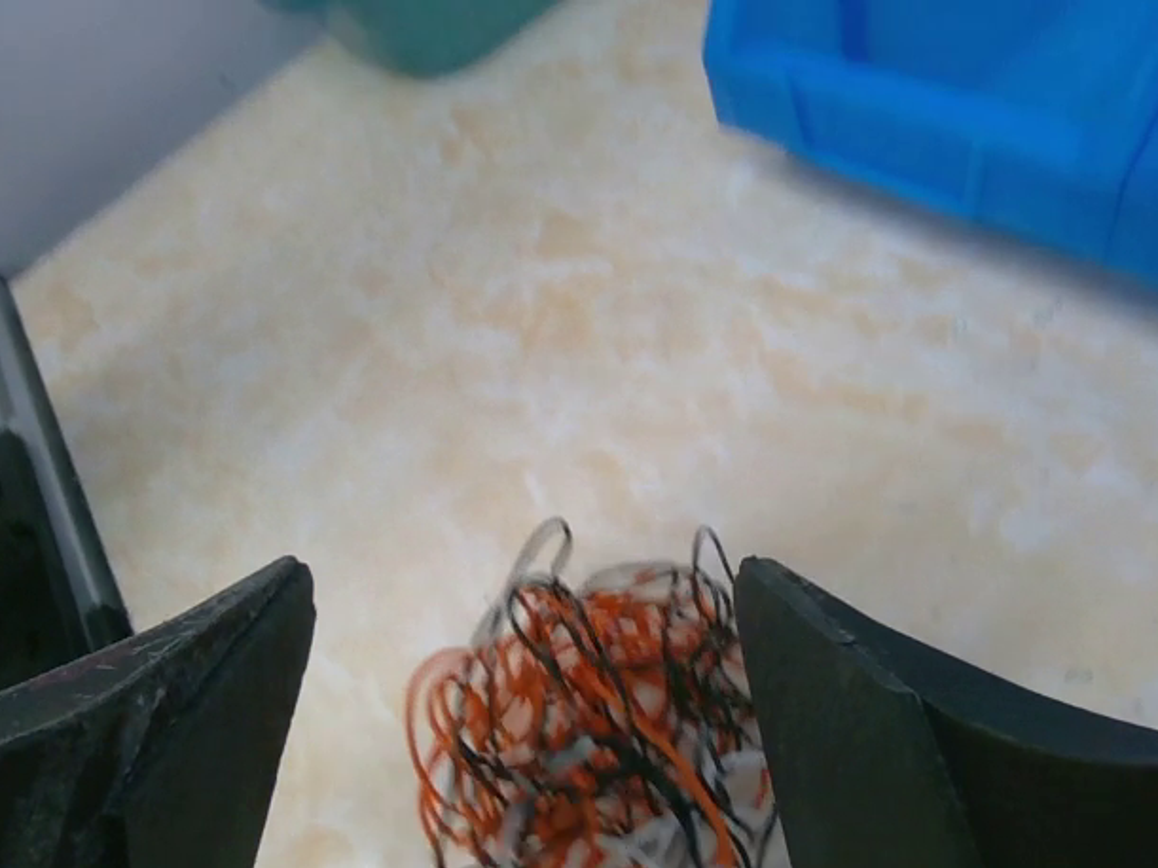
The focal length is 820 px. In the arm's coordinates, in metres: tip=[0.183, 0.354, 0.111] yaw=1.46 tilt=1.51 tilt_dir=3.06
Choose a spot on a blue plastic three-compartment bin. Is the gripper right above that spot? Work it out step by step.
Blue plastic three-compartment bin: pixel (1126, 127)
Where the gripper would land: (665, 745)
Error right in the picture: about 0.146 m
Error up in the picture: about 0.116 m
Picture right, in the arm's axes = (cos(yaw), sin(yaw)) = (cos(1.46), sin(1.46)) = (0.111, 0.994)
Picture up, in the arm's axes = (-sin(yaw), cos(yaw)) = (-0.994, 0.111)
Move = error right * picture right + error up * picture up = 0.146 * (0.111, 0.994) + 0.116 * (-0.994, 0.111) = (-0.099, 0.158) m
New position = tip + move = (0.183, 0.354) + (-0.099, 0.158) = (0.084, 0.512) m
Length of the move = sqrt((-0.099)^2 + 0.158^2) = 0.186 m
Lined up (within 0.02 m)? 0.186 >= 0.02, so no
